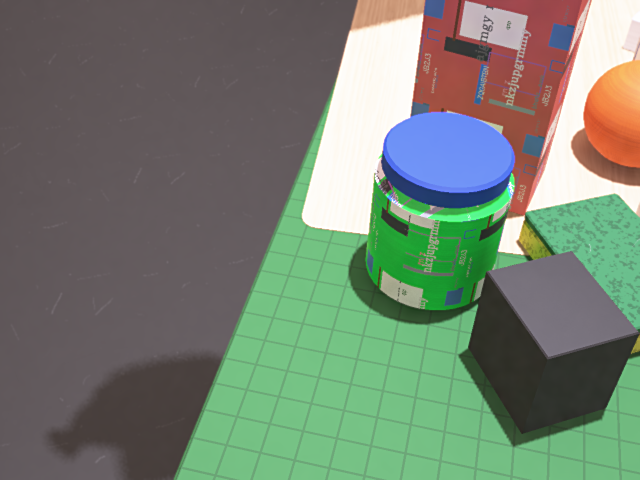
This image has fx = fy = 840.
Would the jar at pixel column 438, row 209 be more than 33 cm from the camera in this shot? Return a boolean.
true
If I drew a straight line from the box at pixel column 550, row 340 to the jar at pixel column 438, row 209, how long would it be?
~9.5 cm
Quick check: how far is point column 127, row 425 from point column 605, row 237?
~99.1 cm
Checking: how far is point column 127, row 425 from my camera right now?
~134.7 cm
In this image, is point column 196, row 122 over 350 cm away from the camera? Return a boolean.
false
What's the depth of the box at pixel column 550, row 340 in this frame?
~42.4 cm
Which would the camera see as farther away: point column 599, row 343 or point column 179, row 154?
point column 179, row 154
